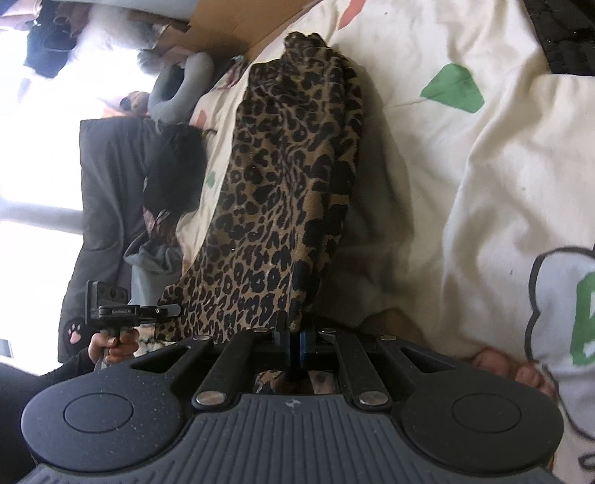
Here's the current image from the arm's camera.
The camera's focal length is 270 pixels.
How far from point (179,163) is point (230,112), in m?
0.205 m
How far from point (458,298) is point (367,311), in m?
0.073 m
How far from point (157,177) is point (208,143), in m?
0.183 m
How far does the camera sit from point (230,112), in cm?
59.0 cm
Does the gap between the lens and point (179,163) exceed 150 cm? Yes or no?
No
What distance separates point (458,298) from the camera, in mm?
146 mm
